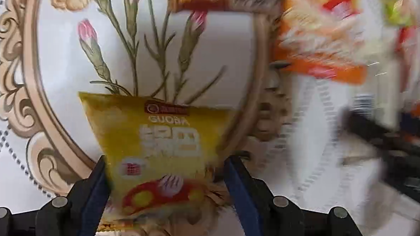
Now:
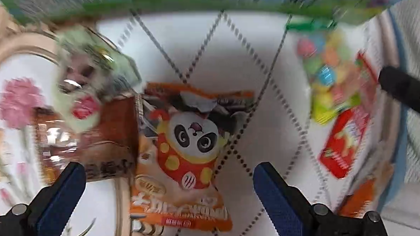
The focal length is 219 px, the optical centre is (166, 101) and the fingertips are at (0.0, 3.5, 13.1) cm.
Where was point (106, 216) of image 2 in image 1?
[239, 64]
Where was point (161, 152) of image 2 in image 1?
out of view
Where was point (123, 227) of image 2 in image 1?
[256, 82]
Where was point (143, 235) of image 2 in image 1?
[275, 98]
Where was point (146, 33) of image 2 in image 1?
out of view
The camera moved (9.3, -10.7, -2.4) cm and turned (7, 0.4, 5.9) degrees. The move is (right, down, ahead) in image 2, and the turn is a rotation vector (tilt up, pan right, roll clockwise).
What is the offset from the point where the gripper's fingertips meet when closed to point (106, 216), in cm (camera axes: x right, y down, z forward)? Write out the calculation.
In image 1: (239, 64)
Lens distortion: too large to triangulate
Estimated depth ≈ 15.8 cm
Right of the camera ≈ -5.0 cm
Down from the camera ≈ 9.6 cm
From the fingertips = (right, down, depth) - fingertips = (-5.0, 9.6, 15.8) - (0.0, 3.5, 13.1) = (-5.0, 6.1, 2.7) cm
If I closed now, would that point be between the fingertips? no
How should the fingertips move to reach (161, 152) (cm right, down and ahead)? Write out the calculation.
In image 1: out of view, so can't triangulate
Estimated depth ≈ 15.1 cm
Right of the camera = (x - centre x) * depth / focal length = (161 - 166) * 15.1 / 219 = -0.3 cm
Down from the camera = (y - centre y) * depth / focal length = (152 - 101) * 15.1 / 219 = 3.5 cm
From the fingertips = (right, down, depth) - fingertips = (-0.3, 3.5, 15.1) - (0.0, 3.5, 13.1) = (-0.3, 0.0, 2.0) cm
If I closed now, would that point be between the fingertips? no
